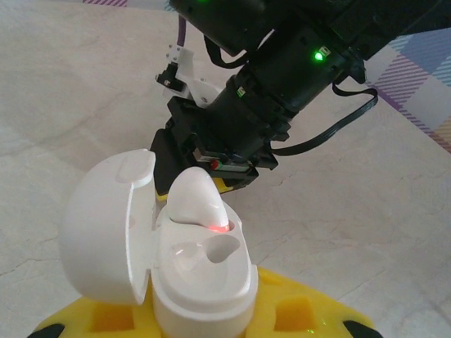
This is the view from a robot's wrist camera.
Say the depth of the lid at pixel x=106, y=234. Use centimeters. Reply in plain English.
From the viewpoint of this photo, the lid at pixel x=106, y=234 is 5.6 centimeters away.
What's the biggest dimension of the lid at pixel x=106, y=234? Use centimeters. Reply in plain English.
At its longest, the lid at pixel x=106, y=234 measures roughly 3.0 centimeters.
